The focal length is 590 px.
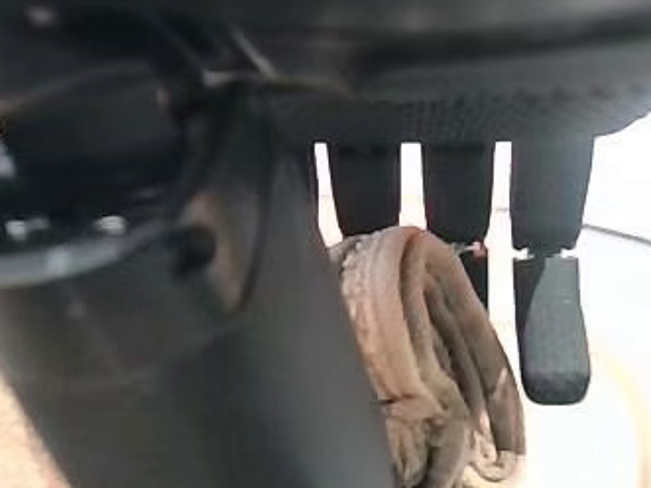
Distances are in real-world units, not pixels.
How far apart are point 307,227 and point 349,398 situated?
0.078 feet

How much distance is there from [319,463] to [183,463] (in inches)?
0.64

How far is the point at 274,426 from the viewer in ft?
0.225

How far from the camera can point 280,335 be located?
6.8 cm

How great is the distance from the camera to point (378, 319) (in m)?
0.103

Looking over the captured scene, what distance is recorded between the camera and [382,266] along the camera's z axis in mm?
106

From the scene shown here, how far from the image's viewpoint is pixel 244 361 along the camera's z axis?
0.066 m

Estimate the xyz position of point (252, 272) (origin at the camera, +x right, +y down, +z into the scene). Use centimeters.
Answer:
(-0.8, 0.3, 6.5)

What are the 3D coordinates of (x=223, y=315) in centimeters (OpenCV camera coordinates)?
(-1.1, 0.8, 6.4)

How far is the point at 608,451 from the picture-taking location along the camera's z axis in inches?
6.49

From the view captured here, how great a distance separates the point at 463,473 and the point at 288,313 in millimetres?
63

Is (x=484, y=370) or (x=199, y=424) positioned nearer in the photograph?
(x=199, y=424)

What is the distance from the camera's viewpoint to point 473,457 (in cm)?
11.3

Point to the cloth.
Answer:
(431, 370)

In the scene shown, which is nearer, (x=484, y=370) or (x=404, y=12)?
(x=404, y=12)

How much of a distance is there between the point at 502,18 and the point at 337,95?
1.8 cm

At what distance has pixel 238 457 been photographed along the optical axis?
0.068 m
